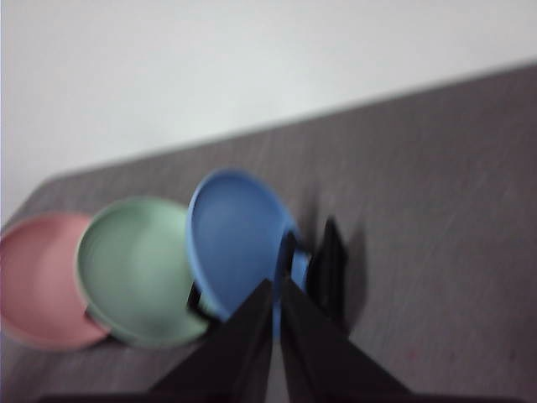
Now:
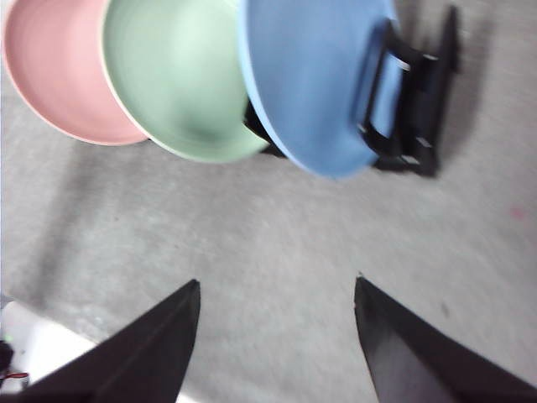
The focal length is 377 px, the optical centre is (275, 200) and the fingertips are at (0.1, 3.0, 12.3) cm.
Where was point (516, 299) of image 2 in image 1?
out of view
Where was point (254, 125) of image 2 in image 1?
[196, 308]
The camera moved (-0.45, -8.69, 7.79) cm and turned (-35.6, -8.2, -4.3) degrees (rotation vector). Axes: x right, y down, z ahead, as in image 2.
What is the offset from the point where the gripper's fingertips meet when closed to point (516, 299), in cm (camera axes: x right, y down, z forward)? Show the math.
In image 1: out of view, so can't triangulate
Depth by eye ≈ 29.8 cm
Right of the camera ≈ 18.9 cm
Down from the camera ≈ 7.8 cm
From the fingertips = (right, down, depth) - fingertips = (18.9, 7.8, 29.8) - (0.1, 3.0, 12.3) = (18.8, 4.8, 17.5) cm
Between the fingers? no
